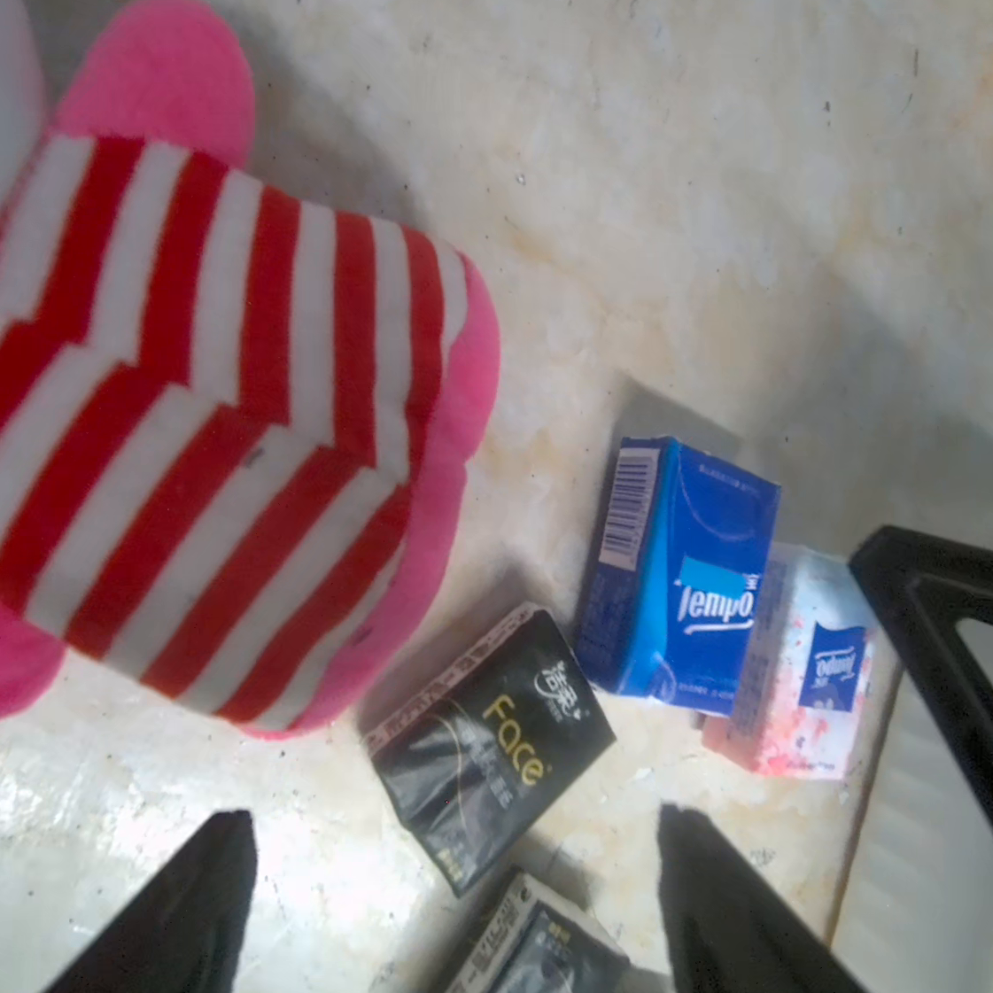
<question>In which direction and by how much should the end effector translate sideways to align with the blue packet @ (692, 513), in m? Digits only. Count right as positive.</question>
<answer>0.067</answer>
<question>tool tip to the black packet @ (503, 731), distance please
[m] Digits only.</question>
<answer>0.067</answer>
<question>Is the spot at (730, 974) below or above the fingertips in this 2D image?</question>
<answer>below</answer>
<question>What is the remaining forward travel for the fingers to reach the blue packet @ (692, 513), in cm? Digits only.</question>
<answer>9.4</answer>
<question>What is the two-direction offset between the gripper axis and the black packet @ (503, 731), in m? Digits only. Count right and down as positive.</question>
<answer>(0.009, 0.037)</answer>
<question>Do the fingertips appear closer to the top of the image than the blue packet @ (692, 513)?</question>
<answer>no</answer>
